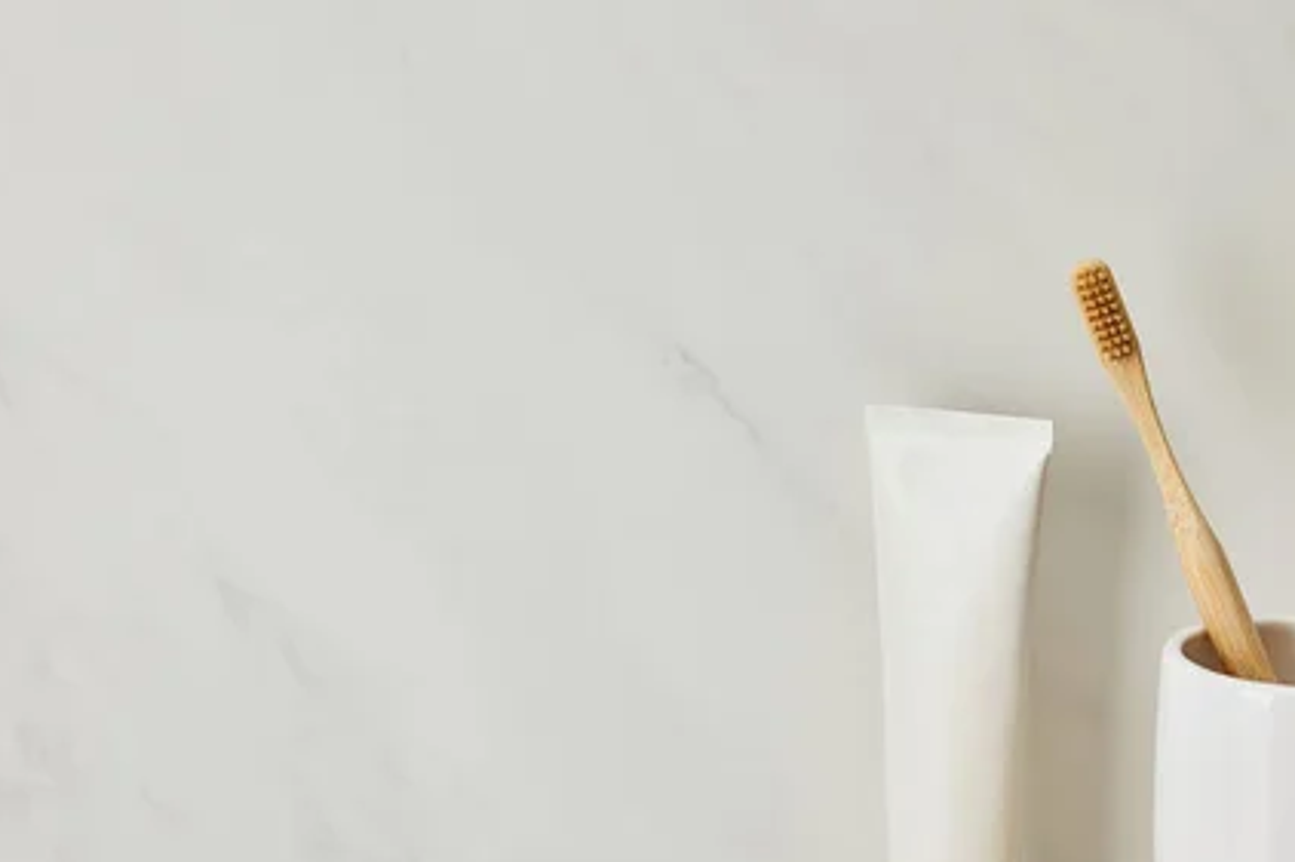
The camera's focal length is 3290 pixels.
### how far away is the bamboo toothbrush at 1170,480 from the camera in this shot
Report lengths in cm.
84 centimeters

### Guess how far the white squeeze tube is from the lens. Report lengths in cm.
86 centimeters

